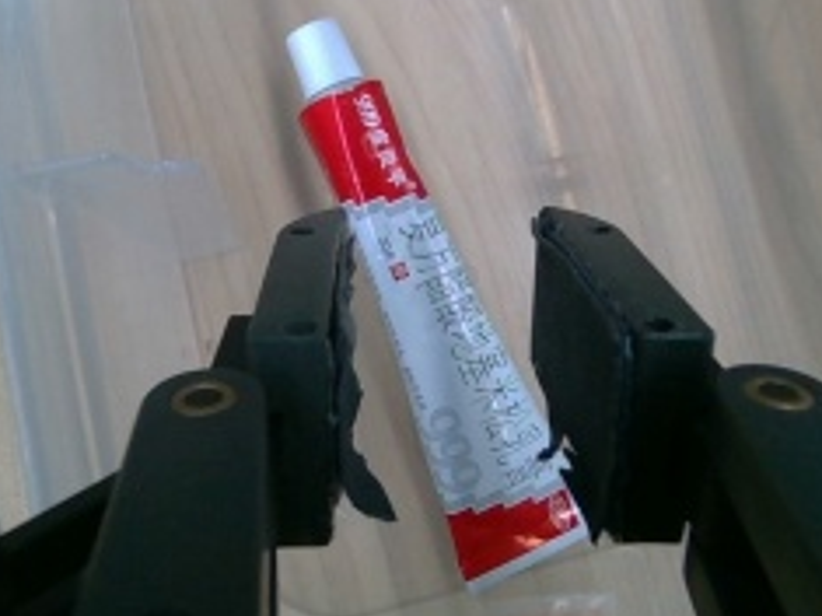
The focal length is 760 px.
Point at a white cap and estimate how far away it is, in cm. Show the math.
Pixel: (323, 54)
Opposite edges: (308, 26), (333, 84)
Span in pixels = √((333 - 308)² + (84 - 26)²) = 63 px
True span ≈ 1.5 cm
Distance from the camera = focal length × true span / span in pixels = 760 × 1.5 / 63 = 18.1 cm
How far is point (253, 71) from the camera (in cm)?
19.2
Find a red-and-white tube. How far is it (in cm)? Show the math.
Pixel: (480, 425)
Opposite edges: (335, 22), (529, 566)
Span in pixels = √((529 - 335)² + (566 - 22)²) = 578 px
True span ≈ 12.5 cm
Distance from the camera = focal length × true span / span in pixels = 760 × 12.5 / 578 = 16.4 cm
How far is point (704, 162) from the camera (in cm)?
20.1
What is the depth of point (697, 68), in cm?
20.4
